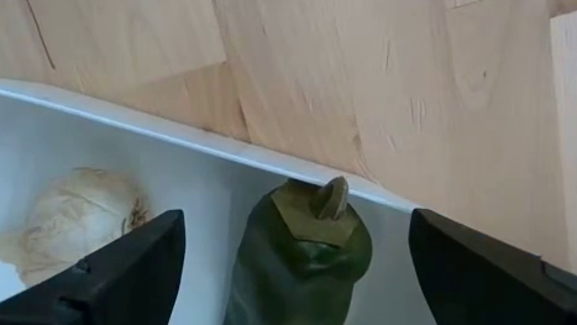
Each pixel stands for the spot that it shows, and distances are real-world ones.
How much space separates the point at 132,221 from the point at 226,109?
0.06m

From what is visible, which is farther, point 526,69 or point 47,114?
point 526,69

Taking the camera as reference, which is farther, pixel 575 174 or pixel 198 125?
pixel 575 174

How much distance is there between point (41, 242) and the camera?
0.12m

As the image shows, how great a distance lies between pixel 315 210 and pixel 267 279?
0.100 ft

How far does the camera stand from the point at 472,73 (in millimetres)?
181

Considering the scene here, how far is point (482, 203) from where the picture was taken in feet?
0.65

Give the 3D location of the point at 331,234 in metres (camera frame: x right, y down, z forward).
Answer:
(0.012, 0.021, 0.116)

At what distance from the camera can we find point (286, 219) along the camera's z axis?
0.12 m

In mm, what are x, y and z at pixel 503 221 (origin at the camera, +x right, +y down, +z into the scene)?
(105, 29, 201)

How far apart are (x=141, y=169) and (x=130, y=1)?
2.67 inches

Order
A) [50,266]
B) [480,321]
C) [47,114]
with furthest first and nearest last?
[47,114] → [50,266] → [480,321]

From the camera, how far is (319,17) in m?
0.17

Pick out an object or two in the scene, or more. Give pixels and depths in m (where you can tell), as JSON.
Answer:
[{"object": "white garlic", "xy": [71, 227], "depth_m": 0.119}, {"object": "green pepper", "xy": [293, 289], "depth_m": 0.123}, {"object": "white tray", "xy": [120, 110]}]

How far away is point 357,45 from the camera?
0.17 metres

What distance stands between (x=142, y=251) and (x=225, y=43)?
0.355ft

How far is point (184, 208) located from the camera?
174 mm

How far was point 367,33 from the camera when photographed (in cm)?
17.0
